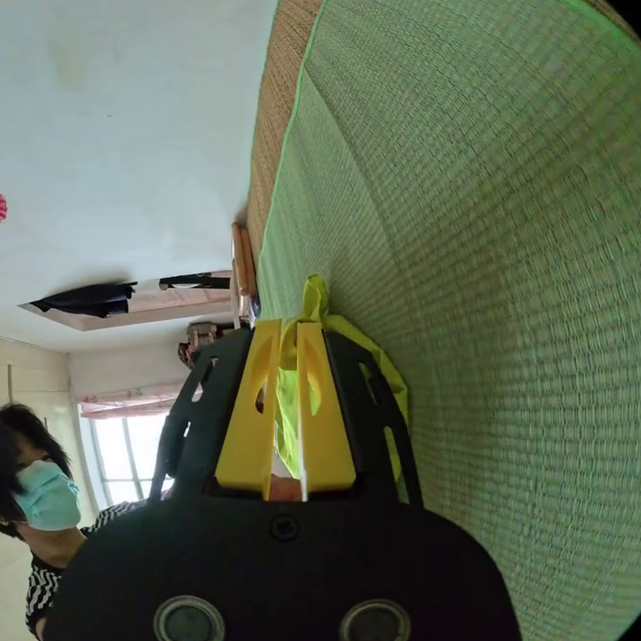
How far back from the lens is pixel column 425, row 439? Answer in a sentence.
The estimated depth of pixel column 425, row 439 from the camera is 0.15 metres.
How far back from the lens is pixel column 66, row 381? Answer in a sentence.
The estimated depth of pixel column 66, row 381 from the camera is 2.06 metres.
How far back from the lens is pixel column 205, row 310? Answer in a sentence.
The estimated depth of pixel column 205, row 310 from the camera is 2.05 metres.
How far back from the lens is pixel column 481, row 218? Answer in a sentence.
The estimated depth of pixel column 481, row 218 from the camera is 0.10 metres.
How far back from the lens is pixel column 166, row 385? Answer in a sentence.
The estimated depth of pixel column 166, row 385 from the camera is 2.53 metres.
